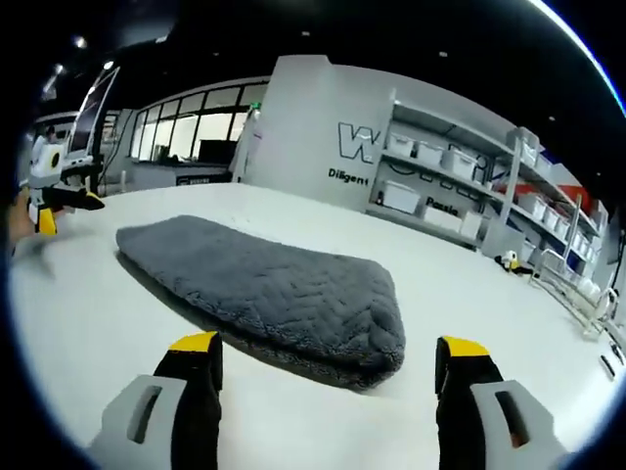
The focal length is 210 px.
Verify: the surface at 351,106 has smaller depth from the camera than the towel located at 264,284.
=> No.
